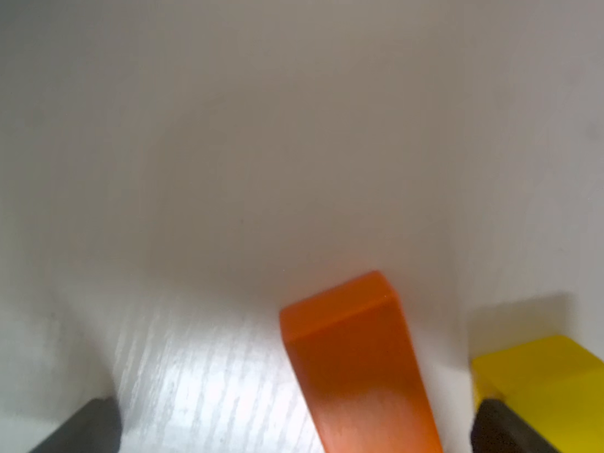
What's the distance to the spare orange block at pixel 364,395 from the camera position? Report lengths in centimeters. Roughly is fine. Just the number.
Answer:
9
i need the depth for the spot at 177,451
Report lengths in centimeters. Roughly is fine. Just the number.
Answer:
10
Determine the distance from the spot at 177,451 to the spot at 367,316. Report lengths in centimeters. Roughly is fine. Just the number.
Answer:
7
